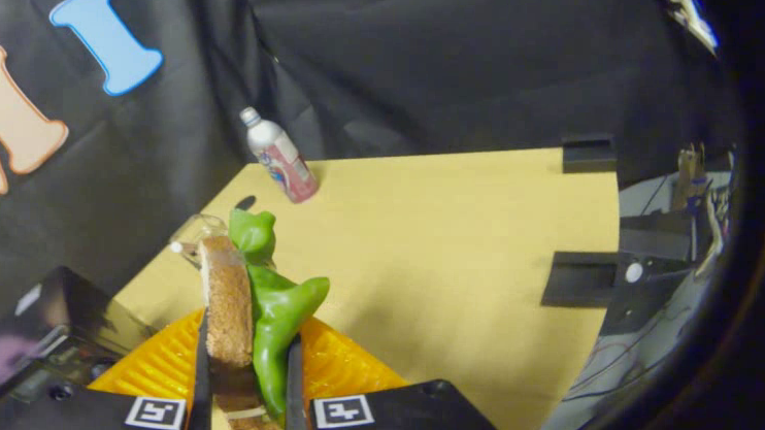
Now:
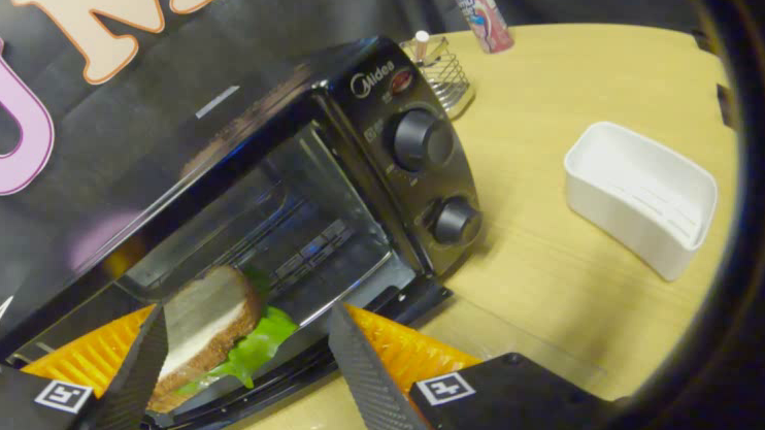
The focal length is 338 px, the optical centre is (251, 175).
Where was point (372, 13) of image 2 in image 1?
[202, 153]
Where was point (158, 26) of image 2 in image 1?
[2, 187]
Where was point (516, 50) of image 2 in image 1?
[320, 197]
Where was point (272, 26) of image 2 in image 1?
[101, 176]
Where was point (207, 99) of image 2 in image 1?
[50, 248]
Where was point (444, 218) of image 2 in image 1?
hidden
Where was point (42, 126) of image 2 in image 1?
out of view
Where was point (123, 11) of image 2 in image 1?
out of view
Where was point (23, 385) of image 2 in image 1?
on the gripper
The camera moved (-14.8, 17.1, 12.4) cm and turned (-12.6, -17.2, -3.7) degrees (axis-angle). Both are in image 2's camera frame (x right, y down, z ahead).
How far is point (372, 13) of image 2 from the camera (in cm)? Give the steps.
In image 1: (202, 153)
Lens distortion: too large to triangulate
Depth by eye ≈ 65.5 cm
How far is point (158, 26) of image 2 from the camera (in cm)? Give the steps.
In image 1: (2, 187)
Lens distortion: too large to triangulate
Depth by eye ≈ 55.8 cm
